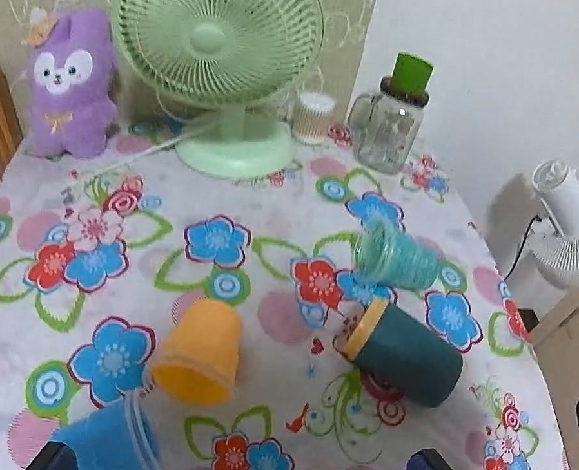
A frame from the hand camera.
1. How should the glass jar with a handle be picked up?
Grip it gently but firmly around the body and keep it upright, since glass can break.
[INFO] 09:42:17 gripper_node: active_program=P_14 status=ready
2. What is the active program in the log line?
The active program is P_14.
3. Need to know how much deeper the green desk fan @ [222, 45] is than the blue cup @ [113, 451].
About 0.141 m
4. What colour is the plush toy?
The plush toy is purple.
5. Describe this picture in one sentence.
Several cups lie on their sides on a flowery cloth, with a fan, a plush toy and a glass jar standing behind them.
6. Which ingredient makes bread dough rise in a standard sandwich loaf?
Yeast
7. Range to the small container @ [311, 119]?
About 0.600 m
